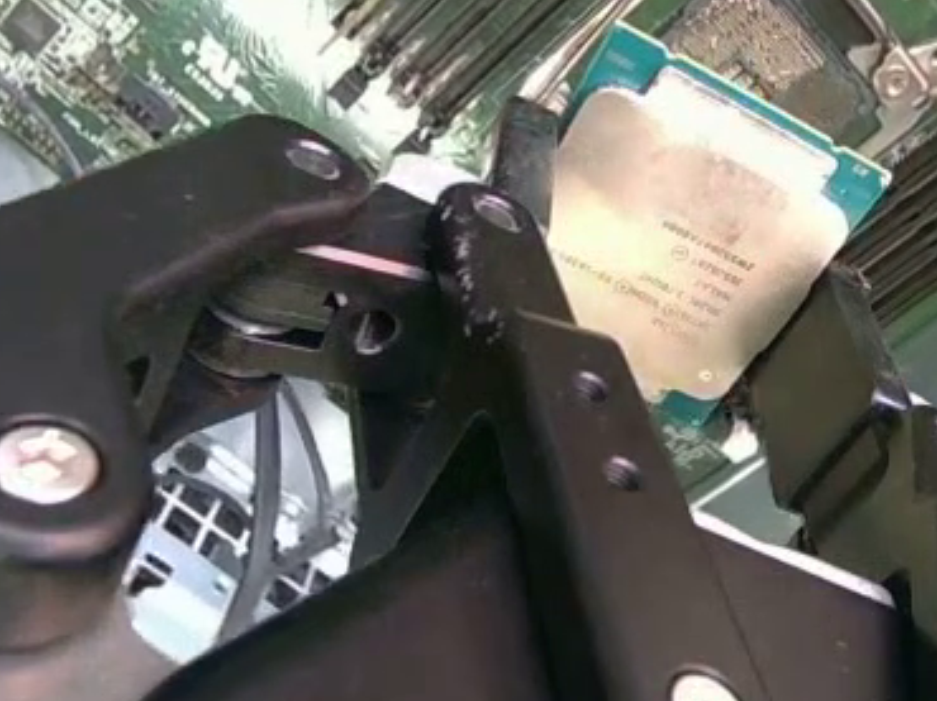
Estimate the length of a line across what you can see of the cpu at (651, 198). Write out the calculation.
Physical size ≈ 4.3 cm
Endpoints: (563, 131), (795, 307)
Size in pixels = √((795 - 563)² + (307 - 131)²) = 291 px
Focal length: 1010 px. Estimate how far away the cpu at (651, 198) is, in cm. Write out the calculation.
Depth = focal length · physical size / size in pixels = 1010 · 4.3 / 291 = 14.9 cm
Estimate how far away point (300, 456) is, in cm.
33.2
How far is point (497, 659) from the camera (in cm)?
6.6
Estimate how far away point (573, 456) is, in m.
0.076
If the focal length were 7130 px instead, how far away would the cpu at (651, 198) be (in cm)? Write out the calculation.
Depth = focal length · physical size / size in pixels = 7130 · 4.3 / 291 = 105.4 cm
